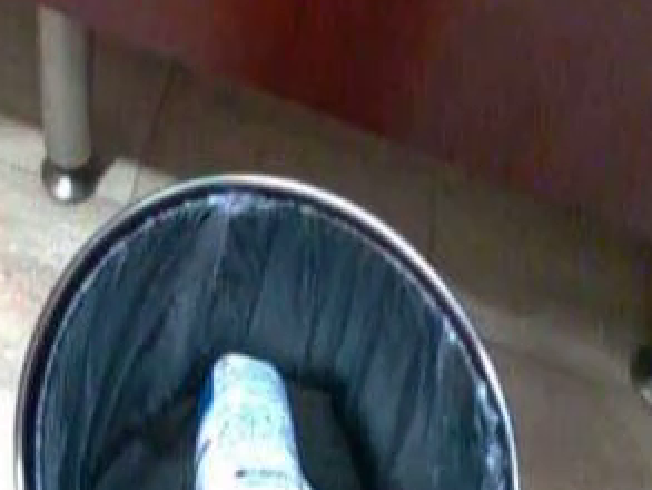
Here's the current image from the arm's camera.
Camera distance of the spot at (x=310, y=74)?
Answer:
0.481 metres.
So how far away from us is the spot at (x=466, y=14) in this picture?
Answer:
0.450 metres.
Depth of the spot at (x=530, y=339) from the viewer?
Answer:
0.726 metres.
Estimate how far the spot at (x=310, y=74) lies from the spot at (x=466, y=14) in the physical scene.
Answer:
0.098 metres.
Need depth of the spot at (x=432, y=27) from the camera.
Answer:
0.457 metres.
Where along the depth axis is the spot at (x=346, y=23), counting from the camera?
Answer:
0.459 metres.
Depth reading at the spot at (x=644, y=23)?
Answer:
0.444 metres.
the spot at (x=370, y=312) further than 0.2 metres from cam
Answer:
Yes.
